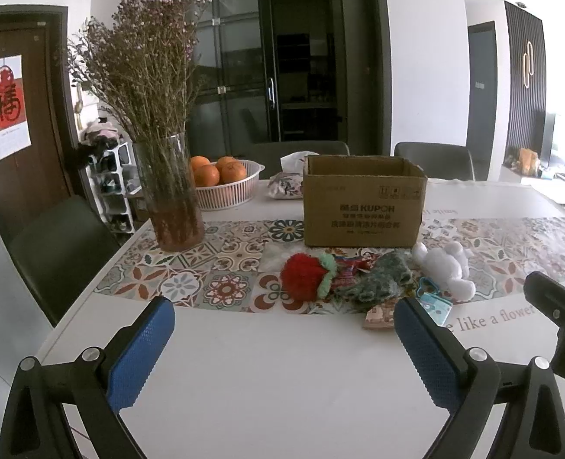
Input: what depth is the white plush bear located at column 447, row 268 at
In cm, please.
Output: around 37.2 cm
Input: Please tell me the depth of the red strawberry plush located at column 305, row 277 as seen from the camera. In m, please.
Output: around 0.393 m
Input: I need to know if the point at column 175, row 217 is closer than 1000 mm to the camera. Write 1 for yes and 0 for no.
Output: 1
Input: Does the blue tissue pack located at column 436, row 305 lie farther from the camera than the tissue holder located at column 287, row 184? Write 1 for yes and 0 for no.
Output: 0
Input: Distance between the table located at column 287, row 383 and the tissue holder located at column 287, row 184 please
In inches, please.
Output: around 21.1 in
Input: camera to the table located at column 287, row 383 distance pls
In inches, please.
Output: around 11.3 in
